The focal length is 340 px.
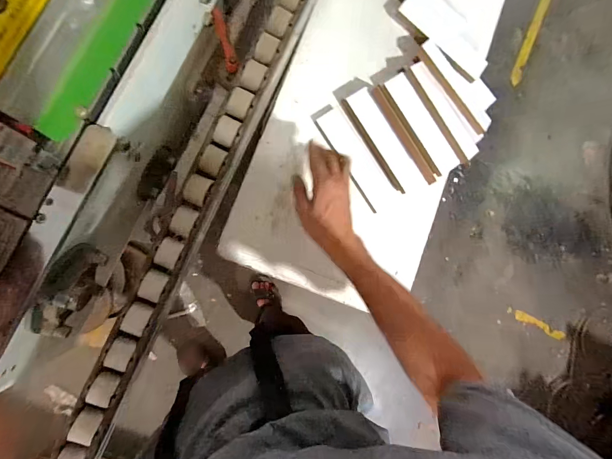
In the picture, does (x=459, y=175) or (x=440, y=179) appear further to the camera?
(x=459, y=175)

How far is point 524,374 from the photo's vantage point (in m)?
1.606

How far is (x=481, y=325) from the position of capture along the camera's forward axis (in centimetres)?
161.0

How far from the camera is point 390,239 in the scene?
1.981 feet

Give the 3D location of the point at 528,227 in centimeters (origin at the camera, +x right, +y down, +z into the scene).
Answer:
(103.9, -1.0, 159.7)

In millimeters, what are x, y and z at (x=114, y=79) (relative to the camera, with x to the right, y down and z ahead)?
(-223, -174, 388)

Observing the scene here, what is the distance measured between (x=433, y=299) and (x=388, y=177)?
1159mm

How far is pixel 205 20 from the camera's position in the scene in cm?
51.9

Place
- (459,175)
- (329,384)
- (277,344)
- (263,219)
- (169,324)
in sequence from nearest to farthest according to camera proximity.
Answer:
(329,384) < (277,344) < (263,219) < (169,324) < (459,175)

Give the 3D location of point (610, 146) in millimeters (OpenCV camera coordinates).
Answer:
(1570, -426, 1781)

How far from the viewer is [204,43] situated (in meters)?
0.542

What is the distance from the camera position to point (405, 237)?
1.986 feet

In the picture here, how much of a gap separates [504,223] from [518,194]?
0.455ft

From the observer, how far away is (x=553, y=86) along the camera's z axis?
153.4 centimetres

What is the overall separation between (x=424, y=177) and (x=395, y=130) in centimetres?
9.7

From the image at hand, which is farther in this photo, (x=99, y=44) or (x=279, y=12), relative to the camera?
(x=279, y=12)

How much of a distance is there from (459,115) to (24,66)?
2.010 feet

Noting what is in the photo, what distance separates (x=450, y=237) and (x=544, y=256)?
469mm

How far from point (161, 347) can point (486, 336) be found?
1435mm

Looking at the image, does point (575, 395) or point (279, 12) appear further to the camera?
point (575, 395)

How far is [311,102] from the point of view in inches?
23.26

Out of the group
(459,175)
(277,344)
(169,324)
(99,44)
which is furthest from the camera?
(459,175)

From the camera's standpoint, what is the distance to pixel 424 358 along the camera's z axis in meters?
0.393
